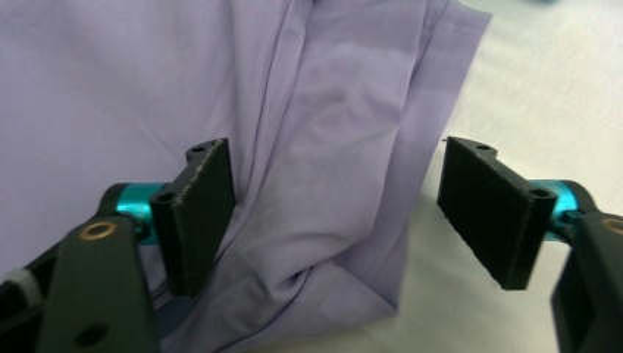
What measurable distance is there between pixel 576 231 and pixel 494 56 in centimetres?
8.8

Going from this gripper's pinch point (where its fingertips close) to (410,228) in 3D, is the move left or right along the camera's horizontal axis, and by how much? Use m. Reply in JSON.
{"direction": "right", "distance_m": 0.019}

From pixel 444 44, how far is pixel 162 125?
0.360ft

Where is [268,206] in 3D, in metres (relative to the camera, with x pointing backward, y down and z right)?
(-0.094, 0.009, -0.013)

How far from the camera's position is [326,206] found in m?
0.089

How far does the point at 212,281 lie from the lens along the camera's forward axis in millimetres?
87

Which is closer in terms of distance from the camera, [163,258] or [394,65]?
[163,258]

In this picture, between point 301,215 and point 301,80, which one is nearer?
point 301,215

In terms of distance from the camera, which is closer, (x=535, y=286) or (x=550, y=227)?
(x=550, y=227)

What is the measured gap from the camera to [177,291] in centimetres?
7.3

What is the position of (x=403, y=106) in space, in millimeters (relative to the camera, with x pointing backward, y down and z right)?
(-103, -22, 30)

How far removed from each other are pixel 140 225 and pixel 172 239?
1.1 cm

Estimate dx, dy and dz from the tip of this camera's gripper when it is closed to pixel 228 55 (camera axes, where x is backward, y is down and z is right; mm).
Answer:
(-14, -54, -41)

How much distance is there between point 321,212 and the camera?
0.291 ft

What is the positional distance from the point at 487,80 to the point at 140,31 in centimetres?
14.3

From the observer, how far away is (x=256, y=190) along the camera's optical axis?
3.92 inches

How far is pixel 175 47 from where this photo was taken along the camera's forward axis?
0.132 metres

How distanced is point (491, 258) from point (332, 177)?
4.5cm

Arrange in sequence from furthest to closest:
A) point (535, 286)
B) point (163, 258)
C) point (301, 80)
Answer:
1. point (301, 80)
2. point (535, 286)
3. point (163, 258)

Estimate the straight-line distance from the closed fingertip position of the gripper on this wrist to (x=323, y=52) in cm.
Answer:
5.2

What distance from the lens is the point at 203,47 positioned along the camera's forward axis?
130 mm

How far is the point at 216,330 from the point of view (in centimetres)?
8.3

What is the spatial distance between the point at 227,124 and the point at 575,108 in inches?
5.01

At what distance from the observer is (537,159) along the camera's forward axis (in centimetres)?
10.8

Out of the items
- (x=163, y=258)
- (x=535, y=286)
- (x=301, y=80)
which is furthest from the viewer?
(x=301, y=80)

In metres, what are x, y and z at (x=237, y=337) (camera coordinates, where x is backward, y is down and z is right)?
(-0.082, 0.042, -0.019)

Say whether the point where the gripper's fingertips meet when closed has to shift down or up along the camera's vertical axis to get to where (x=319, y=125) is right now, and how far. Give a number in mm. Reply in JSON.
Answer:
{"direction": "up", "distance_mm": 22}
